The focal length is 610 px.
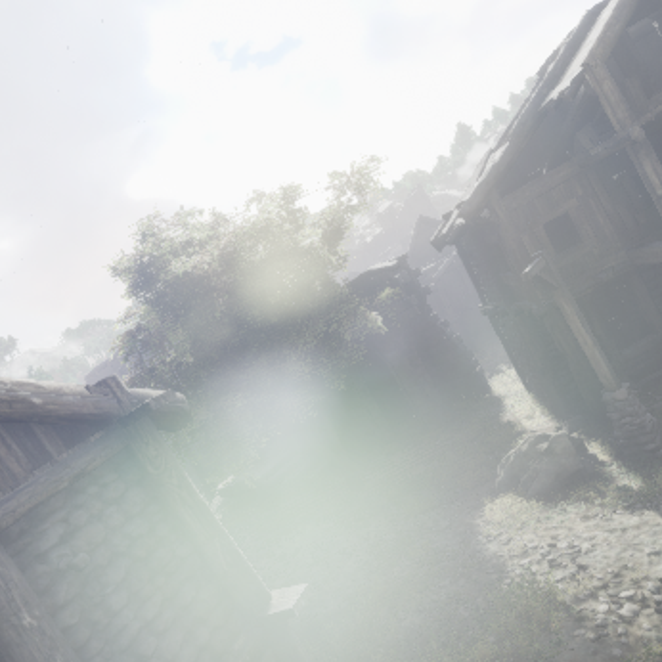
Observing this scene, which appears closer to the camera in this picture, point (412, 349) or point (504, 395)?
point (412, 349)

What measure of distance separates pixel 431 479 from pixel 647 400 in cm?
617

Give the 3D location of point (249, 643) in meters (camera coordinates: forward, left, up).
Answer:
(7.08, 0.97, -3.66)

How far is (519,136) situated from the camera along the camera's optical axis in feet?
52.9

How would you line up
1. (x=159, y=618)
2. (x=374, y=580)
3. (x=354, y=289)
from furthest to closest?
(x=354, y=289) > (x=374, y=580) > (x=159, y=618)

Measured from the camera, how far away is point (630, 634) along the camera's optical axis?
368 inches

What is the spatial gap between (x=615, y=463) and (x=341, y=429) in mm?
13917

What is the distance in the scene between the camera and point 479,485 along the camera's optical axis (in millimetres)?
16847

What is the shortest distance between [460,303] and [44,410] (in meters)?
34.3

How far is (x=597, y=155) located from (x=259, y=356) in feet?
33.0

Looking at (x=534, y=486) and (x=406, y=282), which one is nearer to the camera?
(x=534, y=486)

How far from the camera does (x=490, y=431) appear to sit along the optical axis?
67.7ft

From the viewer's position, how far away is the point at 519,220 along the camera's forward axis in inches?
646

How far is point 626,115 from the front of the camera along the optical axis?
45.1ft

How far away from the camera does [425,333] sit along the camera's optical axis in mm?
27193

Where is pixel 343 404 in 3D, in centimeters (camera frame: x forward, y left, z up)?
(2669, -43, -322)

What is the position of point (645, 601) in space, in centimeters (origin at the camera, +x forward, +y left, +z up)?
(987, -479, -418)

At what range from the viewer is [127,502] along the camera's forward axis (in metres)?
6.77

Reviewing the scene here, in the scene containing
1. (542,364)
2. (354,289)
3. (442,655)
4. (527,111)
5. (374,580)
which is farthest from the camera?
(354,289)

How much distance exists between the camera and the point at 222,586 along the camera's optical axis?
7.25 metres

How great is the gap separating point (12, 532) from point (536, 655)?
7913 millimetres

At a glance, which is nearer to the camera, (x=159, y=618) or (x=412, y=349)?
(x=159, y=618)

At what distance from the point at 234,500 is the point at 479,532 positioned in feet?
50.6
